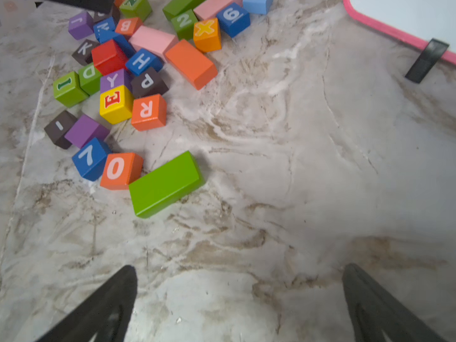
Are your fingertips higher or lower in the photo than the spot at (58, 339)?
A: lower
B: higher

B

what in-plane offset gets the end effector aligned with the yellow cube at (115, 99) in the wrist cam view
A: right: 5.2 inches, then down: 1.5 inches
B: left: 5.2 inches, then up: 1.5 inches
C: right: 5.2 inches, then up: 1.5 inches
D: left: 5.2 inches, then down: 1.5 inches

B

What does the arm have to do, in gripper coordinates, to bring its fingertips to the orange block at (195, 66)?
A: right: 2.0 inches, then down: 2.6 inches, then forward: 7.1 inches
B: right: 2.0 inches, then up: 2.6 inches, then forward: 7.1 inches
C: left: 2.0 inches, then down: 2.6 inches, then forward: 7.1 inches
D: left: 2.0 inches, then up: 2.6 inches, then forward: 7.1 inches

D

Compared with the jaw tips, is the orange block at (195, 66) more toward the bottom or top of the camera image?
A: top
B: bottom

A

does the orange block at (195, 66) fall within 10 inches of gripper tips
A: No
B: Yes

B

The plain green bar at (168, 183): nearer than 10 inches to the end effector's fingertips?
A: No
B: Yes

B

